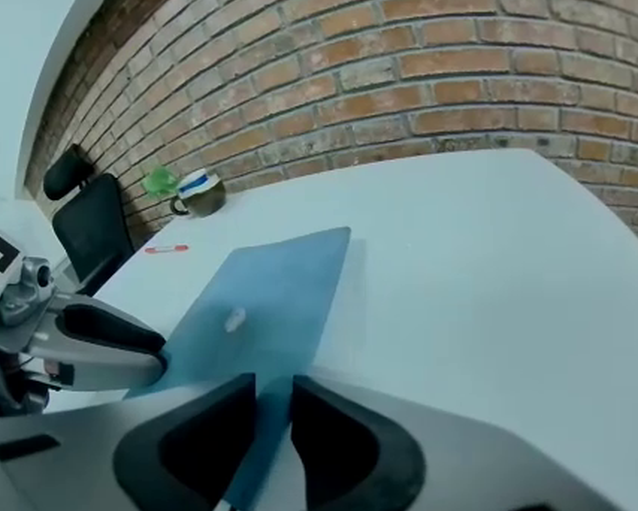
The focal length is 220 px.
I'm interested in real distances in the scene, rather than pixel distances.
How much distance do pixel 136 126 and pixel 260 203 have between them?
0.612 metres

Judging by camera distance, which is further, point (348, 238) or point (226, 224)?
point (226, 224)

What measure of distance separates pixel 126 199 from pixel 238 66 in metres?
0.783

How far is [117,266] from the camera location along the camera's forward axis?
58.6cm

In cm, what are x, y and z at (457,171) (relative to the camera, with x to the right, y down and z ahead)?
(20.9, -12.5, 31.2)

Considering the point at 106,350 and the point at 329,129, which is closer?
the point at 106,350

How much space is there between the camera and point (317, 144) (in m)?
0.521

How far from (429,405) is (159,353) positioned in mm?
216

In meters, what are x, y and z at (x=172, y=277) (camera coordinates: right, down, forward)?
(-0.207, 0.030, 0.278)

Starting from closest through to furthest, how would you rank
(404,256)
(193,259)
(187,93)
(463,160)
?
(404,256), (193,259), (463,160), (187,93)

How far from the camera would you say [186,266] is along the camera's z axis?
292 mm

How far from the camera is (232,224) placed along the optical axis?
14.26 inches

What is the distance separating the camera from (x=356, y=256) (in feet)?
0.714

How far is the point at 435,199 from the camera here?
0.866 ft

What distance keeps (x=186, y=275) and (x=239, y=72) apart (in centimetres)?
49.3

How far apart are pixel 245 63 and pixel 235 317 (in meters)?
0.561

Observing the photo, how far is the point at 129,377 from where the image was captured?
11.4 cm

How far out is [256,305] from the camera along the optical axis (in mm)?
190

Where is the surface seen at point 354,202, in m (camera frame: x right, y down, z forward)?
(0.049, -0.072, 0.308)

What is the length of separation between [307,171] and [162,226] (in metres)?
0.698

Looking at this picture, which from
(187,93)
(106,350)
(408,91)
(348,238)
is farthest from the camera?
(187,93)

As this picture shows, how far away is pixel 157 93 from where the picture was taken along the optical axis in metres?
0.477

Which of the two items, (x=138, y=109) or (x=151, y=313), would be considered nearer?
(x=151, y=313)
